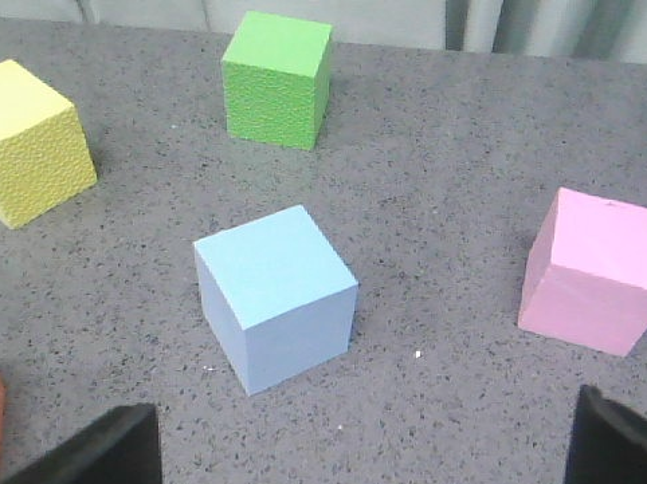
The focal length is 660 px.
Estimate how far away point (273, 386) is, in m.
0.344
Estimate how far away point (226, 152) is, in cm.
45.2
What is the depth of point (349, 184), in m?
0.444
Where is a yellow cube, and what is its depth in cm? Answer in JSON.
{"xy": [8, 134], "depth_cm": 35.4}
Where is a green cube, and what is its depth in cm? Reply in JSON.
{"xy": [277, 54], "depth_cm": 42.4}
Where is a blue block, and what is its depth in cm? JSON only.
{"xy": [277, 288], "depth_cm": 30.7}
